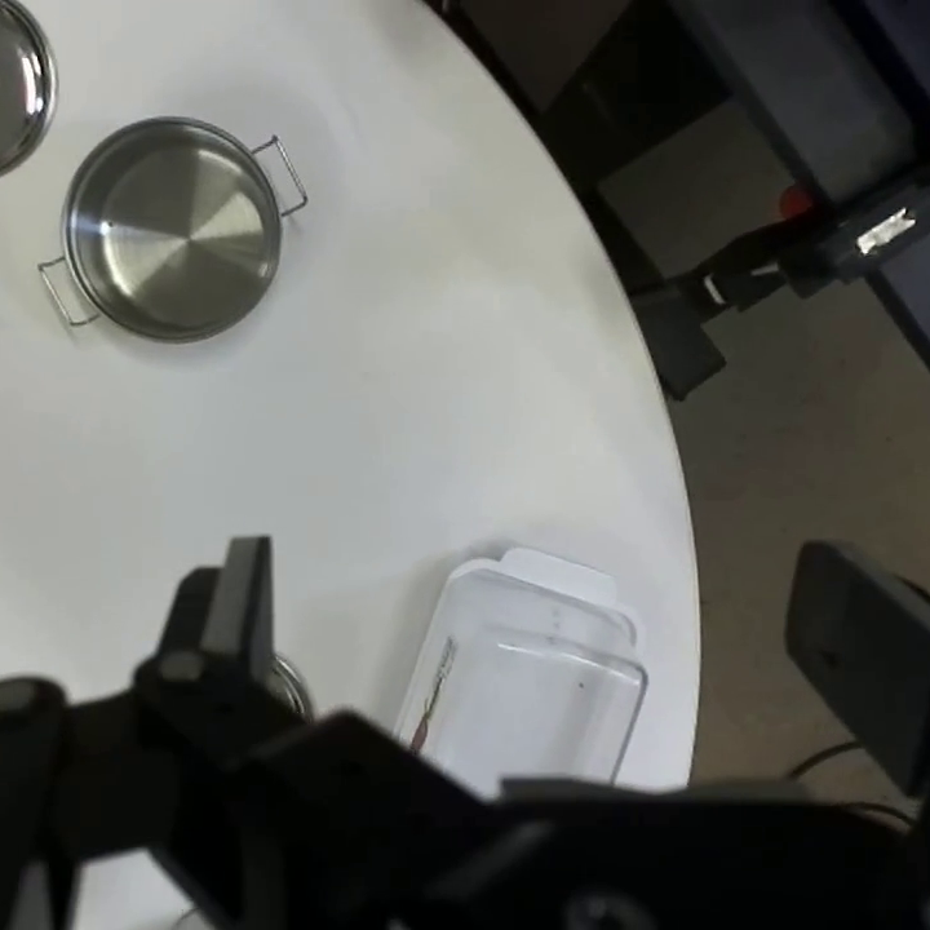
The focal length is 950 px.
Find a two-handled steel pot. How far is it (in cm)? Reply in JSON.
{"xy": [176, 233], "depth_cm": 45.5}
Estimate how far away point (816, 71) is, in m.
0.43
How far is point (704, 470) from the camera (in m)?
1.25
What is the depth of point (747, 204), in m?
1.21
